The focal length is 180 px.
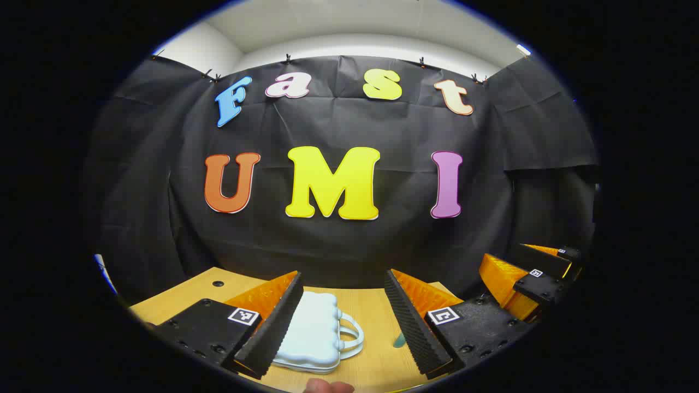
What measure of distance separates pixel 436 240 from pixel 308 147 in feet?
2.106

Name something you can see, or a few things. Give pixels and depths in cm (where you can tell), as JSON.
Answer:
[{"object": "wooden table", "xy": [377, 322], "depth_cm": 38.6}, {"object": "small pale blue suitcase", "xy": [310, 335]}]

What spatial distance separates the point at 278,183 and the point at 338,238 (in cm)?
32.2

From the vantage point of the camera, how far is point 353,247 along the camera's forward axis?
23.60 inches

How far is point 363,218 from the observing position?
602 mm

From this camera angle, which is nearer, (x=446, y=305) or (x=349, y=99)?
(x=446, y=305)

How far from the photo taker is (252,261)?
0.610 meters

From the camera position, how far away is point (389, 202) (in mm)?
603

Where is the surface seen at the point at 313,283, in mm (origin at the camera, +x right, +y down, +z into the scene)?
(-140, 386, 610)

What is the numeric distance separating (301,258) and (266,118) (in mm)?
692

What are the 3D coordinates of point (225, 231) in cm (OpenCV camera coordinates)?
(-53.6, 16.3, 60.7)

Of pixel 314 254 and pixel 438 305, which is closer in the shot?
pixel 438 305

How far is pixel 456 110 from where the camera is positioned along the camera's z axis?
61.3 cm

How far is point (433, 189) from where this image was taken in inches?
23.77

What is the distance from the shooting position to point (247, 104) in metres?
0.634

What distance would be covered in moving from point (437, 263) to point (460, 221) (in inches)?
8.63

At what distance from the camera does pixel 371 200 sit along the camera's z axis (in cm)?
60.5

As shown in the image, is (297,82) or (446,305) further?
(297,82)
